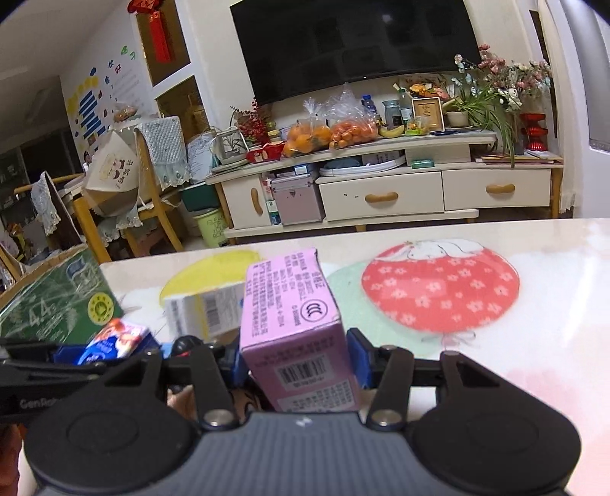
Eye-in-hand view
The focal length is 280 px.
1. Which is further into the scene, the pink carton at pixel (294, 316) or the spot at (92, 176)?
the spot at (92, 176)
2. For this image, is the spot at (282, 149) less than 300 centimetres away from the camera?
yes
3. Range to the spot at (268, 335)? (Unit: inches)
3.9 inches
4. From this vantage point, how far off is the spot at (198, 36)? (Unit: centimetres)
116.9 centimetres
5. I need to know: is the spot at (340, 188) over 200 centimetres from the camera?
no
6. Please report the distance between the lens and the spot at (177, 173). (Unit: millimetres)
1434 millimetres
